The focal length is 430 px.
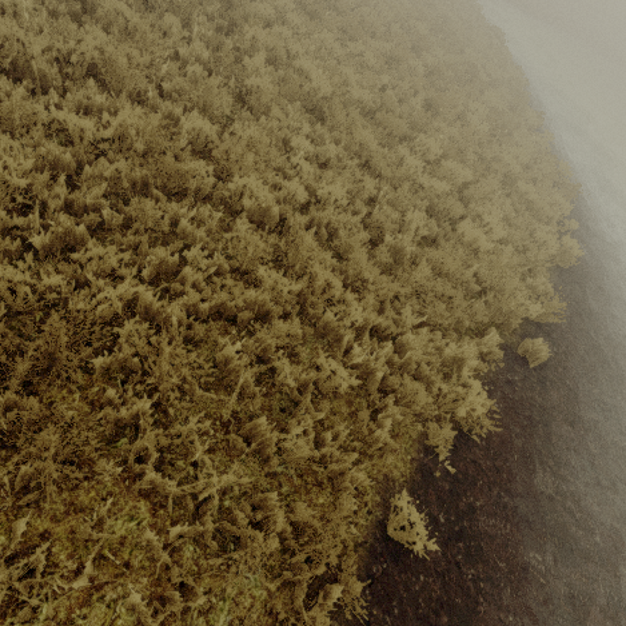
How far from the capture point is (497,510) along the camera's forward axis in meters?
5.23

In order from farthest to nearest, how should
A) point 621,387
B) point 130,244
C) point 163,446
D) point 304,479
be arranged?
point 621,387
point 130,244
point 304,479
point 163,446

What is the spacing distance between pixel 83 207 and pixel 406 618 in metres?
5.15

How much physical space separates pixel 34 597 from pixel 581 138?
23665 mm

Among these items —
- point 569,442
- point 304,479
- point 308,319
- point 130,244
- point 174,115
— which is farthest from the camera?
point 569,442

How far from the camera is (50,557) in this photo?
130 inches

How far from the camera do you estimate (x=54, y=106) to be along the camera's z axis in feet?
17.3

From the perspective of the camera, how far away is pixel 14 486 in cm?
341

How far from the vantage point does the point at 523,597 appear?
4.80 m

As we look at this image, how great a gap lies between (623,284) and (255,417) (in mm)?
11424

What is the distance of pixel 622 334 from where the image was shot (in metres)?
9.41

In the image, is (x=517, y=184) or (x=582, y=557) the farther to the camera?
(x=517, y=184)

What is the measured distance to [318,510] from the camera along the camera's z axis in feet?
13.9

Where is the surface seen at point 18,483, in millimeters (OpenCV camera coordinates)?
(-2084, 1196, 3334)

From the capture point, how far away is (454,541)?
476cm

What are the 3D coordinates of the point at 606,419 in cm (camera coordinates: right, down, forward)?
(517, 185, 730)

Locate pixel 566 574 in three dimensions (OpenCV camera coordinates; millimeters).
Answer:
(3077, 3132, 5217)

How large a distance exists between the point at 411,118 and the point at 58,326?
8733 millimetres

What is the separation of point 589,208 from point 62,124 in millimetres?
14680

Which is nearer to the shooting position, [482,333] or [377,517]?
[377,517]

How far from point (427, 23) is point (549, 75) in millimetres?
15473

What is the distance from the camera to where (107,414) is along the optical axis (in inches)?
141

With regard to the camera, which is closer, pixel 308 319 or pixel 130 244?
pixel 130 244
